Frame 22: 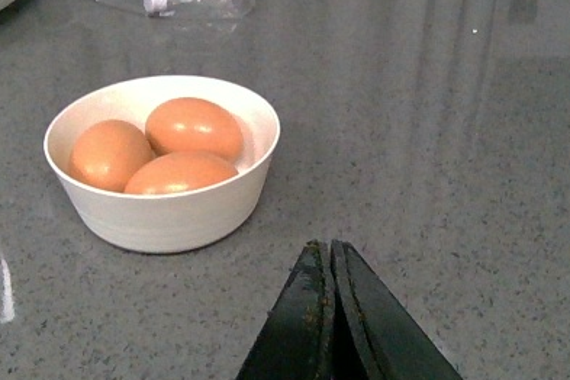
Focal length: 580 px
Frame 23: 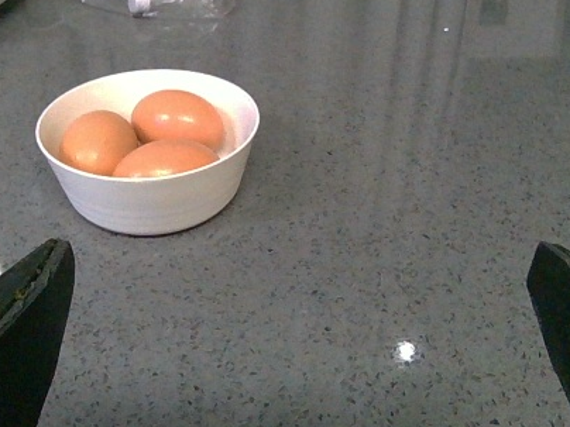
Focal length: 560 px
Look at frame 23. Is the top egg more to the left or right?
left

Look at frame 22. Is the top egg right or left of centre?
left

